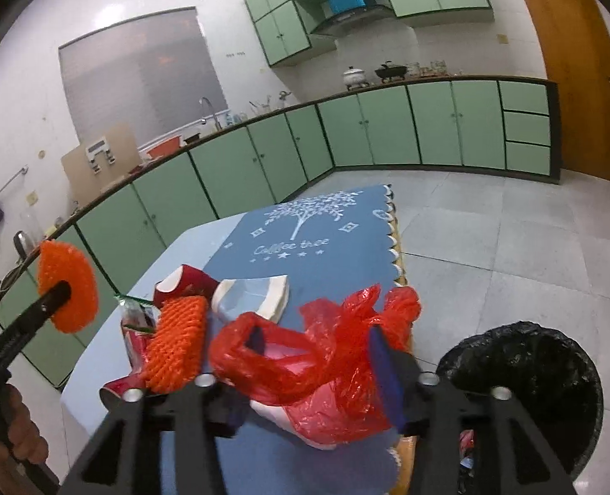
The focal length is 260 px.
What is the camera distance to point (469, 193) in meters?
1.404

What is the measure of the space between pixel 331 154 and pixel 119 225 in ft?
6.664

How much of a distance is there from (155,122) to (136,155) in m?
0.514

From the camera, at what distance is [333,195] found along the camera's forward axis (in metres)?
0.528

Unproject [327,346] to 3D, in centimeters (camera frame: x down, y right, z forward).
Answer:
(4.4, 1.0, 10.7)

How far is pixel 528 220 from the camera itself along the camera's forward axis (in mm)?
986

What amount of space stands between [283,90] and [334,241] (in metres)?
2.867

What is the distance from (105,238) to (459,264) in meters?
1.862

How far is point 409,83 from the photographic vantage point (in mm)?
1579

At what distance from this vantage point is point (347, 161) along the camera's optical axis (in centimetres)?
243.1

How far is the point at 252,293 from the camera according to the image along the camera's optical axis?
0.289 m

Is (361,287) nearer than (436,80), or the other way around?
(361,287)

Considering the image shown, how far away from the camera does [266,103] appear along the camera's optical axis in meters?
2.423

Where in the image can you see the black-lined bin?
[525,381]

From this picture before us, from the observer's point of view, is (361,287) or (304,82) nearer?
(361,287)

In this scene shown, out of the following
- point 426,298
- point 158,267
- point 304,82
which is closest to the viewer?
point 158,267

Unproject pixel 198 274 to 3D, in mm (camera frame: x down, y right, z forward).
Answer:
(32, -136, 307)

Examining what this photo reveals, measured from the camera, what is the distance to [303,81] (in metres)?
2.700

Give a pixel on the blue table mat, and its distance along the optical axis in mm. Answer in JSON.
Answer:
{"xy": [316, 230], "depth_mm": 429}
